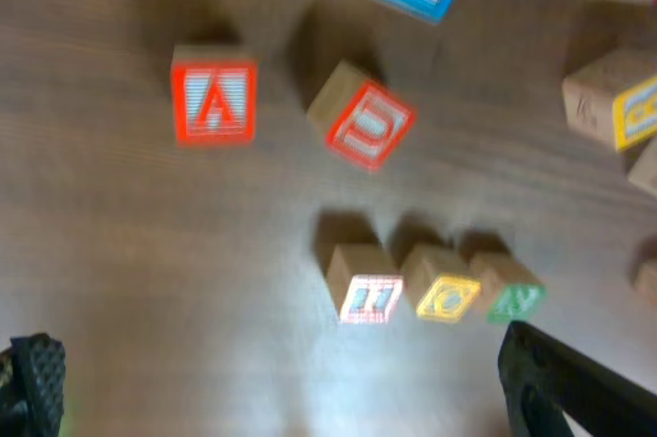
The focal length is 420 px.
Measure the width of the small block seen at (212, 69) from the image. Tell me briefly.
Somewhere near 0.030 metres.

how far away is the small block seen at (212, 69) from the camera in this shot
Tell me briefly.
I'd estimate 0.147 metres.

